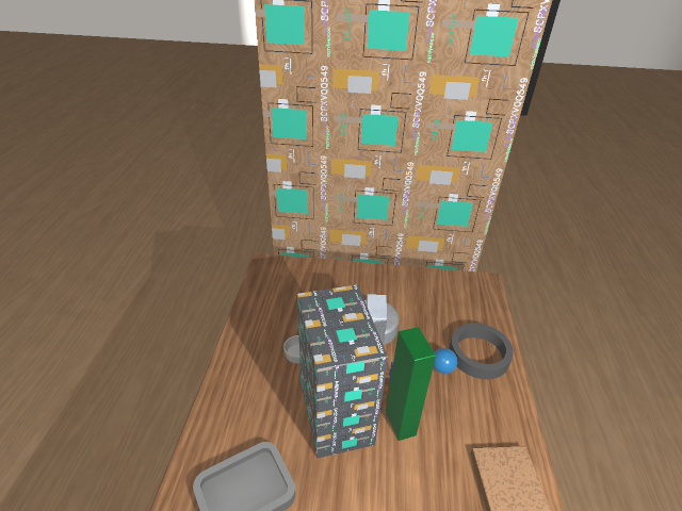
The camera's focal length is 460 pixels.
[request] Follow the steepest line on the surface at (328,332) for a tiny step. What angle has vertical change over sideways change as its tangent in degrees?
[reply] 0 deg
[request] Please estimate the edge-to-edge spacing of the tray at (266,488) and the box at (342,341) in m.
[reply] 0.044 m
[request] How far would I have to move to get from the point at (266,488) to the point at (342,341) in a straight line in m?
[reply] 0.219 m
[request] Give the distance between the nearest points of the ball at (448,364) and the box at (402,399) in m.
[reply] 0.082 m
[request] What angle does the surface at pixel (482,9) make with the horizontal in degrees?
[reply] 90 deg
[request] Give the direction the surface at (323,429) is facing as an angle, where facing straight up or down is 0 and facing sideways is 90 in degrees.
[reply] 90 deg
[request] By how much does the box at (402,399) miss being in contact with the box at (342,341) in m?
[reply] 0.030 m
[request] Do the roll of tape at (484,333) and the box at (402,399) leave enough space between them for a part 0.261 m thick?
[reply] nope
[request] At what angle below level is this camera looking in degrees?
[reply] 38 deg
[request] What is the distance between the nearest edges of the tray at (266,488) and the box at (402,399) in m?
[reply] 0.154 m
